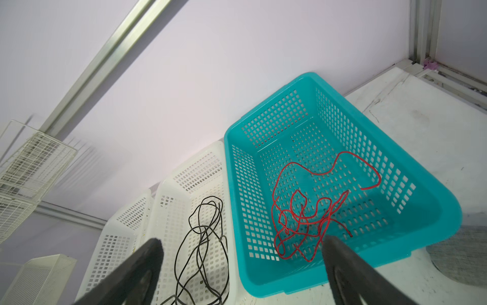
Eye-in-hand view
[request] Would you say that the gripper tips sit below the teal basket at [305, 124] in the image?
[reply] Yes.
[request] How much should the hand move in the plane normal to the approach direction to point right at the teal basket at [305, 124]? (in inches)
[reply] Right by 7.0 in / down by 2.6 in.
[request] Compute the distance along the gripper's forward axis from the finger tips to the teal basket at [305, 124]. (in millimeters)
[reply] 368 mm.
